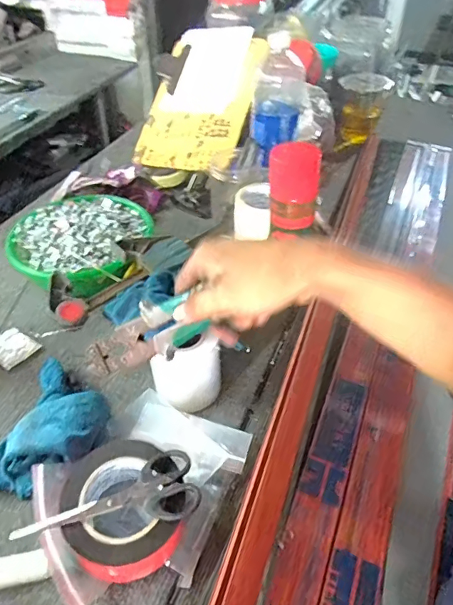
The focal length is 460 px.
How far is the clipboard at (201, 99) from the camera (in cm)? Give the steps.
Edge pixels: (230, 26), (180, 171)
True size ≈ 33.1 cm
Size in pixels = sqrt((230 - 180)^2 + (171 - 26)^2) = 153 px
Distance from the camera = focal length * true size / size in pixels = 460 * 33.1 / 153 = 99.5 cm
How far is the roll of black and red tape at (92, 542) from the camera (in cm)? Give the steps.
Edge pixels: (120, 440), (121, 576)
True size ≈ 13.9 cm
Size in pixels = sqrt((121 - 120)^2 + (576 - 440)^2) = 136 px
Distance from the camera = focal length * true size / size in pixels = 460 * 13.9 / 136 = 47.0 cm
